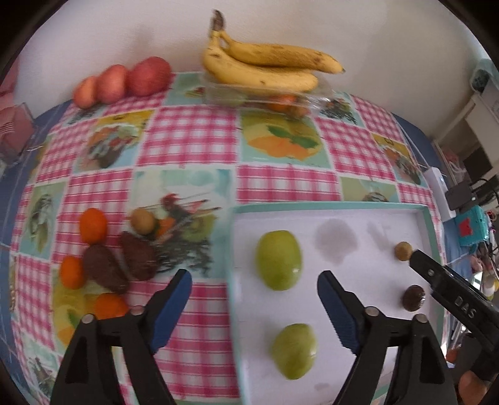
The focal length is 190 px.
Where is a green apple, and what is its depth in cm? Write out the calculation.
Position in the image: (278, 249)
Endpoints: (275, 231), (282, 290)
Size in pixels = √((282 - 275)² + (290 - 231)²) = 59 px
Real size ≈ 5.1 cm
Distance = focal length · real size / size in pixels = 190 · 5.1 / 59 = 16.4 cm
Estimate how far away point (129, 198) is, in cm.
18.0
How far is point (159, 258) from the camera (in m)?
0.167
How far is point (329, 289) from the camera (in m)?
0.090
